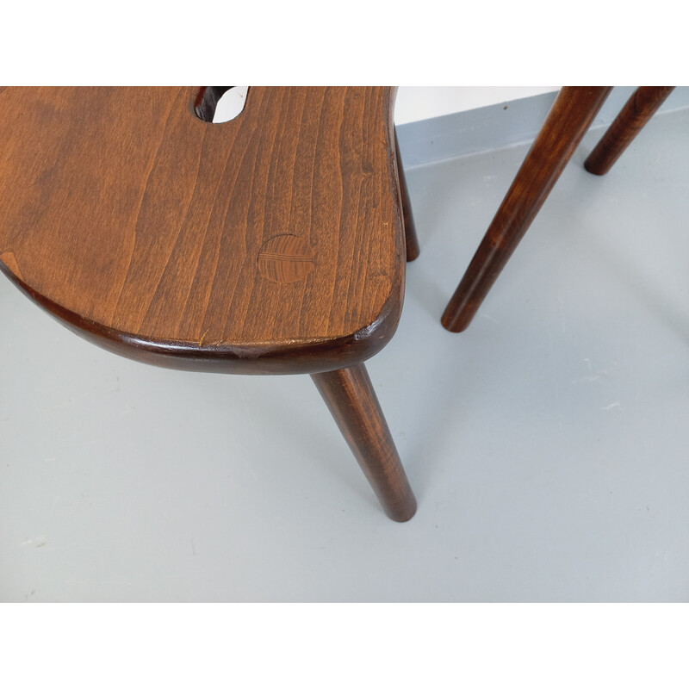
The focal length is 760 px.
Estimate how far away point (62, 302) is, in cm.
48.1
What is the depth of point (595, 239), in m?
0.890
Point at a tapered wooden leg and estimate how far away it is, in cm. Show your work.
Position in the image: (524, 196)
Edges: (449, 329), (590, 86)
Apparent span = √((590 − 449)² + (329 − 86)²) = 281 px
Actual span ≈ 25.0 cm
Distance = focal length × actual span / apparent span = 760 × 25.0 / 281 = 67.6 cm
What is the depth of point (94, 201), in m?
0.502
